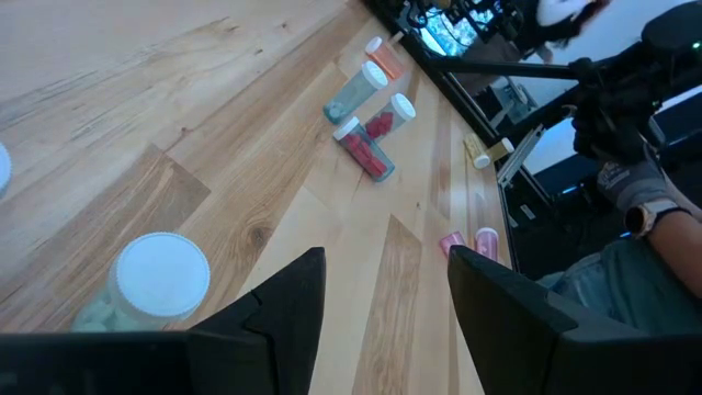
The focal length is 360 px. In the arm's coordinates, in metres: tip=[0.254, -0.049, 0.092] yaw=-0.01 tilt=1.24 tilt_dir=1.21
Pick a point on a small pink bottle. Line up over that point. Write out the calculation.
Small pink bottle: pixel (486, 235)
Going straight down, the gripper lands at: (217, 349)
Offset right in the image ≈ 0.286 m
Offset up in the image ≈ 0.204 m
Image right, in the arm's axes = (cos(yaw), sin(yaw)) = (cos(-0.01), sin(-0.01)) = (1.000, -0.010)
Image up, in the arm's axes = (-sin(yaw), cos(yaw)) = (0.010, 1.000)
Move = offset right × image right + offset up × image up = 0.286 × (1.000, -0.010) + 0.204 × (0.010, 1.000) = (0.288, 0.201) m
Target = tip + move = (0.254, -0.049) + (0.288, 0.201) = (0.542, 0.152) m
Distance to move = √(0.288² + 0.201²) = 0.351 m
Lined up to begin with (within 0.02 m)? 0.351 ≥ 0.02, so no
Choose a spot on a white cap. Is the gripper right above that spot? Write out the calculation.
White cap: pixel (374, 75)
Going straight down, the gripper lands at: (217, 349)
Offset right in the image ≈ 0.045 m
Offset up in the image ≈ 0.226 m
Image right, in the arm's axes = (cos(yaw), sin(yaw)) = (cos(-0.01), sin(-0.01)) = (1.000, -0.010)
Image up, in the arm's axes = (-sin(yaw), cos(yaw)) = (0.010, 1.000)
Move = offset right × image right + offset up × image up = 0.045 × (1.000, -0.010) + 0.226 × (0.010, 1.000) = (0.047, 0.226) m
Target = tip + move = (0.254, -0.049) + (0.047, 0.226) = (0.301, 0.177) m
Distance to move = √(0.047² + 0.226²) = 0.231 m
Lined up (within 0.02 m)? 0.231 ≥ 0.02, so no
